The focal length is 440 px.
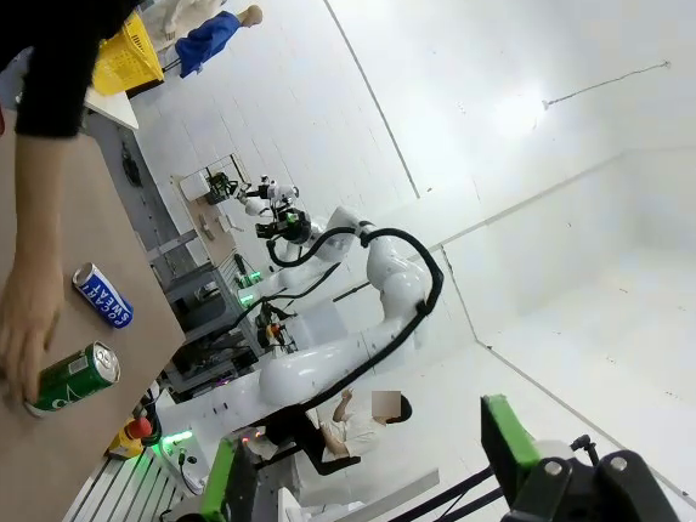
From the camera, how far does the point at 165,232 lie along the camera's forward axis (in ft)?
13.604

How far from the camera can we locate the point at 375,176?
14.628 feet

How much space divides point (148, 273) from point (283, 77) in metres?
3.670

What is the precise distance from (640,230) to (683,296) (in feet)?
5.723

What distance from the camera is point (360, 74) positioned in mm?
4243

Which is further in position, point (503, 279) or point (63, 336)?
point (503, 279)

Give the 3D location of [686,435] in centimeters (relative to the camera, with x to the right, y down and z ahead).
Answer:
(186.7, 91.8, 176.2)

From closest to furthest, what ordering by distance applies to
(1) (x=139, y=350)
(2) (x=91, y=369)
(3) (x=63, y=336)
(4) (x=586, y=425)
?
(2) (x=91, y=369) → (3) (x=63, y=336) → (1) (x=139, y=350) → (4) (x=586, y=425)

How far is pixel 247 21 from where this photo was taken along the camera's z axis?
9.981ft

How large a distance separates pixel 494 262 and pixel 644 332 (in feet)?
6.408

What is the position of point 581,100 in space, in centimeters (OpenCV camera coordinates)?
(267.1, -191.3, 437.7)

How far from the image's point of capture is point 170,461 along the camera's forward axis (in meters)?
0.935

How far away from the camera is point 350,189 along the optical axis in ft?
14.658

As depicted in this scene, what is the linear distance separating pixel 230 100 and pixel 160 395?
376.5cm

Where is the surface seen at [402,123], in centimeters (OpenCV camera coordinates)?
(55.6, -143.0, 437.0)

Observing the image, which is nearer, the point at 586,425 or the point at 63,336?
the point at 63,336

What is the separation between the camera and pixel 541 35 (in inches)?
166.48

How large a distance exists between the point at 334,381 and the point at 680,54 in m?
4.107

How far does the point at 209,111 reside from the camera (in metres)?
4.198

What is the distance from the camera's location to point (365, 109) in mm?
4323

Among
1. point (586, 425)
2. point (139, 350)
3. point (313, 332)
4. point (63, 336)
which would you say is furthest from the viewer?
point (313, 332)

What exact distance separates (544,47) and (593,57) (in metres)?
0.573
